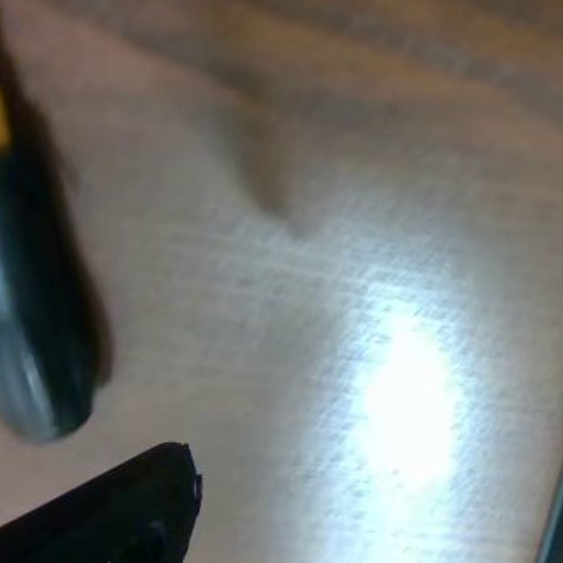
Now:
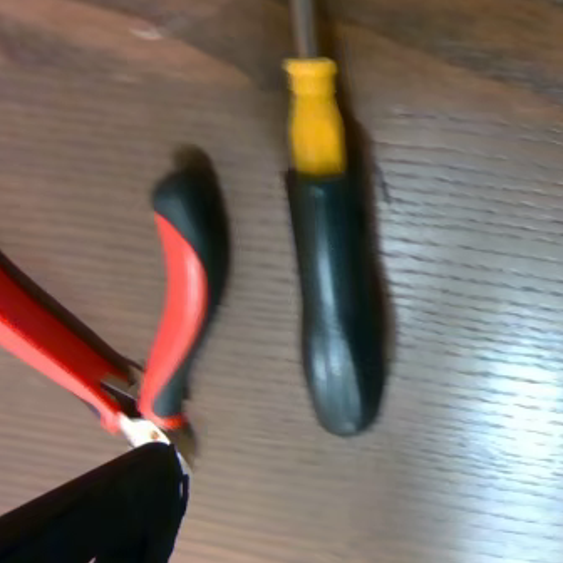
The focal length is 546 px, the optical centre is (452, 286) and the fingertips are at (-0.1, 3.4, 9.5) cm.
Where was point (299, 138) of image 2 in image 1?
out of view
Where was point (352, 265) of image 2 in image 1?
[26, 253]
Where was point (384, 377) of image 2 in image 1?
[99, 377]
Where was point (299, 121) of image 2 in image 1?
out of view
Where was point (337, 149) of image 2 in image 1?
out of view
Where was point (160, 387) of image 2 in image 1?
out of view
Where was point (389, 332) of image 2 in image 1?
[102, 329]
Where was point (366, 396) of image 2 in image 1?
[56, 397]
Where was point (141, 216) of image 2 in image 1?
out of view
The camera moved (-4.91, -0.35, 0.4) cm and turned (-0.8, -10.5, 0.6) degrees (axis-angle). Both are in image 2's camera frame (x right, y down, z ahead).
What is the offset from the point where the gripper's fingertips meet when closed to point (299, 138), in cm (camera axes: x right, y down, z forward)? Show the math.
Match in image 1: out of view, so can't triangulate
Estimated depth ≈ 12.2 cm
Right of the camera = (x - centre x) · depth / focal length = (299 - 452) · 12.2 / 546 = -3.4 cm
Down from the camera = (y - centre y) · depth / focal length = (138 - 286) · 12.2 / 546 = -3.3 cm
From the fingertips = (right, down, depth) - fingertips = (-3.4, -3.3, 12.2) - (-0.1, 3.4, 9.5) = (-3.3, -6.7, 2.7) cm
Is that point where the fingertips would close? no
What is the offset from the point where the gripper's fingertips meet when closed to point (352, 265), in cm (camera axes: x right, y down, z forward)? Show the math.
Match in image 1: (26, 253)
Lens distortion: small
With the camera's turn undone = (26, 253) rotated by (0.8, 10.5, -0.6) degrees = (168, 253)
Parallax in x = 168 - 352 = -184 px
Pixels from centre = 168 - 452 = -284 px
Depth = (focal length · move right - pixels from centre · move ahead) / parallax = (546 · (-4.91) - (-284) · 0.4) / (-184) = (-2680.86 - (-113.6)) / (-184) = -2567.26 / (-184) = 14.0 cm
Right of the camera = (x - centre x) · depth / focal length = (352 - 452) · 14.0 / 546 = -2.6 cm
Down from the camera = (y - centre y) · depth / focal length = (265 - 286) · 14.0 / 546 = -0.5 cm
From the fingertips = (right, down, depth) - fingertips = (-2.6, -0.5, 14.0) - (-0.1, 3.4, 9.5) = (-2.5, -3.9, 4.5) cm
Is that point where the fingertips would close? no
